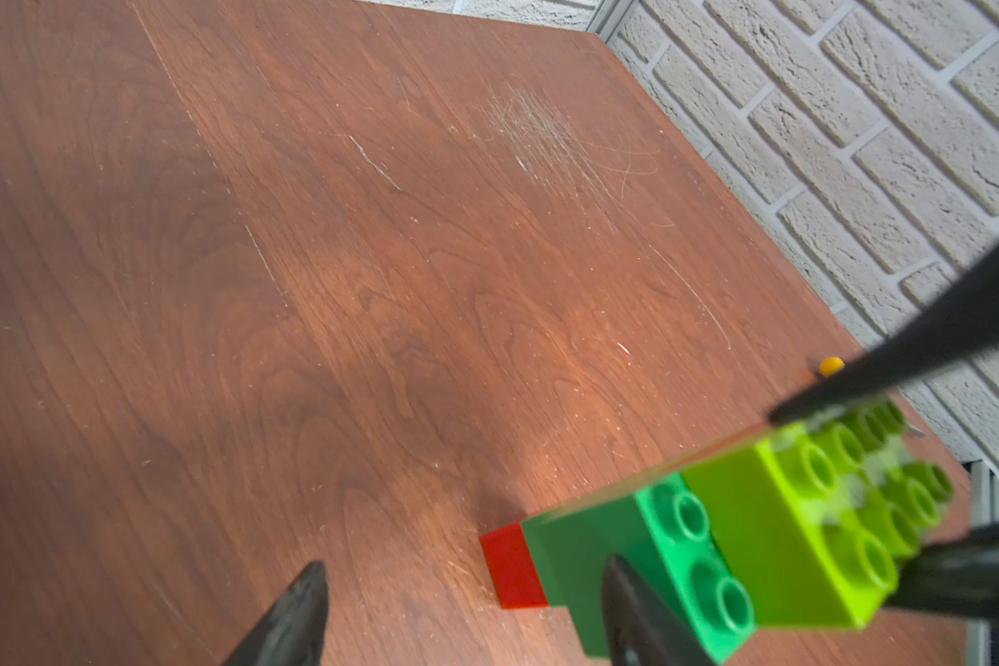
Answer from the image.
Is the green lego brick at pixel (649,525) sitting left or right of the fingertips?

right

